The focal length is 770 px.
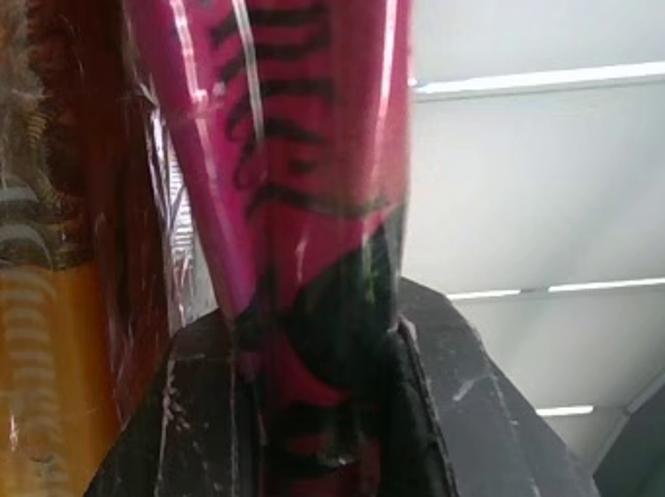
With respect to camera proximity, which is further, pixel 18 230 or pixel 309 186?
pixel 18 230

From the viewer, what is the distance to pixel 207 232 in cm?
6.7

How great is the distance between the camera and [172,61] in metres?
0.064

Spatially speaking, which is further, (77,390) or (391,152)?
(77,390)

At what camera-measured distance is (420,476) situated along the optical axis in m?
0.065

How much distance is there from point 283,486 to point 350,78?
4.1cm

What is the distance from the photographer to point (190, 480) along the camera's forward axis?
2.44 inches

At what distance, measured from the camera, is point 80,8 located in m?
0.093

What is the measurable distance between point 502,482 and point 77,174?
6.5cm

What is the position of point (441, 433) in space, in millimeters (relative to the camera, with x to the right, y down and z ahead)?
(9, 16, 65)

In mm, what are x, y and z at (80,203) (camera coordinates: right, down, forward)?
(-34, -6, 99)

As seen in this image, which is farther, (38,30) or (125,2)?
(38,30)

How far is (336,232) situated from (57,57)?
0.050 metres

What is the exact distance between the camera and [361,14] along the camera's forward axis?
63 millimetres

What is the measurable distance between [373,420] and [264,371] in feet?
0.040

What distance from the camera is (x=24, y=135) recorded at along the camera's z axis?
0.096 meters

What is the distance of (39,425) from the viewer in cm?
10.9

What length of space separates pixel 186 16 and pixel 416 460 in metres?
0.042

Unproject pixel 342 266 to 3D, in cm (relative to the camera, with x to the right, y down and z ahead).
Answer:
(0.1, 0.2, 6.7)

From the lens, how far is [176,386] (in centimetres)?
7.0
